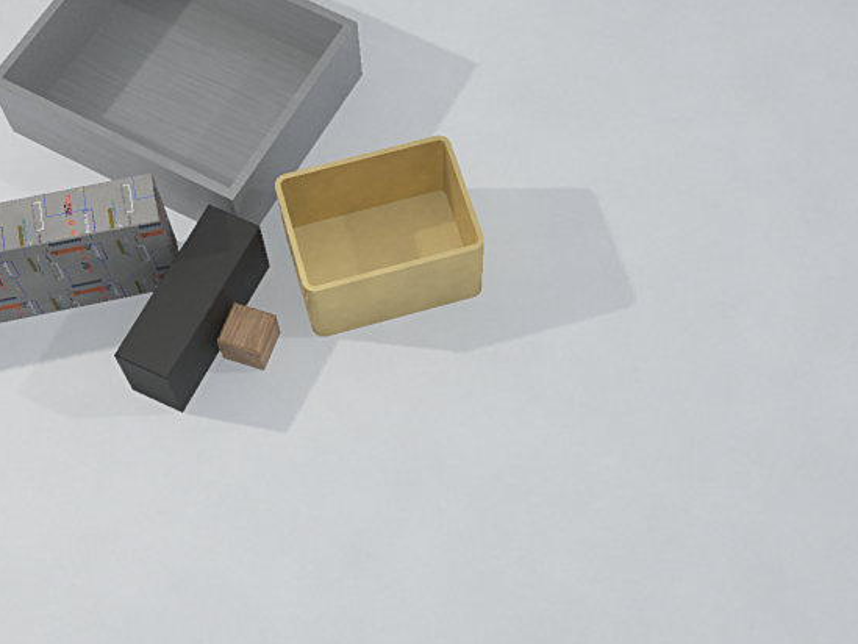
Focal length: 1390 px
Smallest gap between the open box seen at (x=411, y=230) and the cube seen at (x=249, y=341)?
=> About 2 cm.
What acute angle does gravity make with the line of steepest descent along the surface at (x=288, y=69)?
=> About 90 degrees.
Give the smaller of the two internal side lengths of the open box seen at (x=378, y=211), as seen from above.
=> About 8 cm.
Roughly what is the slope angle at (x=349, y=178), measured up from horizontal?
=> About 90 degrees.
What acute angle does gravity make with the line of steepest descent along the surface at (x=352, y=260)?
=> About 90 degrees.
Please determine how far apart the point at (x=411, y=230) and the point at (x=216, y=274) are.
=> About 15 cm.
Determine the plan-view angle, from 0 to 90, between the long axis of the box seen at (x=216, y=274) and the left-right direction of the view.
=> About 64 degrees.
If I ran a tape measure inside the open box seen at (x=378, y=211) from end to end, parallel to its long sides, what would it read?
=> About 12 cm.
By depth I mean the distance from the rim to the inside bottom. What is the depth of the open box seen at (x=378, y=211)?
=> About 7 cm.
